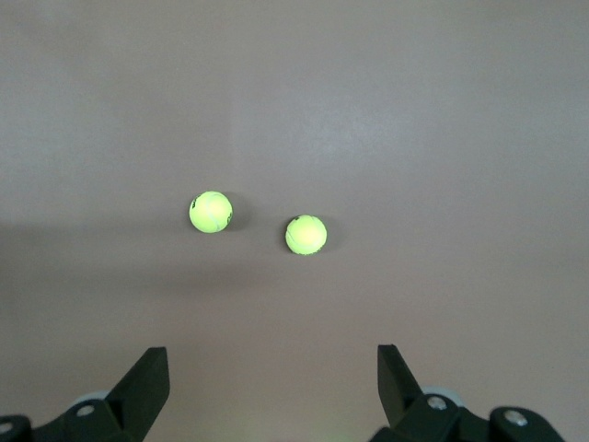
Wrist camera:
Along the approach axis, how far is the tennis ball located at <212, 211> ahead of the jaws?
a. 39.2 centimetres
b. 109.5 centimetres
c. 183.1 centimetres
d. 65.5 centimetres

a

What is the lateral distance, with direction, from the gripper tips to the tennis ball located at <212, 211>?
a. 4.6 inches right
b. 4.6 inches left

b

